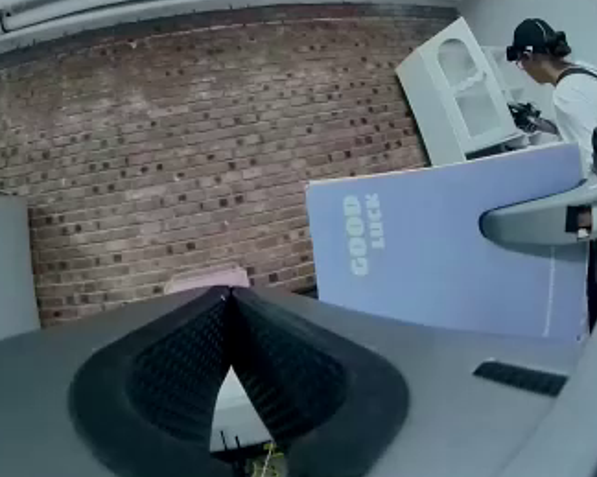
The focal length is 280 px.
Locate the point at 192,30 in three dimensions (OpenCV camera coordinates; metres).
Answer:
(-0.601, -1.215, 1.244)

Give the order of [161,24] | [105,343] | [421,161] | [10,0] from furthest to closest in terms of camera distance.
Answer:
[421,161] > [161,24] > [10,0] > [105,343]

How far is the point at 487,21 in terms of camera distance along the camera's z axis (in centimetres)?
169.8

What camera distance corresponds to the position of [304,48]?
1.46 meters

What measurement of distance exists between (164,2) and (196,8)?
262mm

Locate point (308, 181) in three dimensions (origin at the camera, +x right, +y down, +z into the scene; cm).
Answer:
(5.9, -29.8, 147.6)

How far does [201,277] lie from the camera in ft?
4.28

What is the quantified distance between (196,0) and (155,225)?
1296mm

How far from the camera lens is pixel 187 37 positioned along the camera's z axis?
123.7 cm

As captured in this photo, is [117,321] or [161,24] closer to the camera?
[117,321]

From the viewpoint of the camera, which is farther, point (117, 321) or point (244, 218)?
point (244, 218)

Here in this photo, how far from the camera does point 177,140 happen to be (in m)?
1.26

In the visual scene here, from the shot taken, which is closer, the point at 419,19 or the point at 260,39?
the point at 260,39

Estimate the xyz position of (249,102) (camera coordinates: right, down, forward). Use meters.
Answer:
(-0.251, -0.734, 1.366)

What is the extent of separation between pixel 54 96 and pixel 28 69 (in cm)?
31.8

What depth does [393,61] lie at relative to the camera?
1.66 meters

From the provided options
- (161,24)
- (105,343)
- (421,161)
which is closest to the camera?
(105,343)

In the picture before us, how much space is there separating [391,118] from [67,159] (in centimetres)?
191.3

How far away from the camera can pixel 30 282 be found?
994 millimetres

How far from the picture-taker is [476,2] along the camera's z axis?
1.68 m

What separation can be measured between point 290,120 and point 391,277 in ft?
4.53

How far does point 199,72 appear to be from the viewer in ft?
4.18

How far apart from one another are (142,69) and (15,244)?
44.63 inches
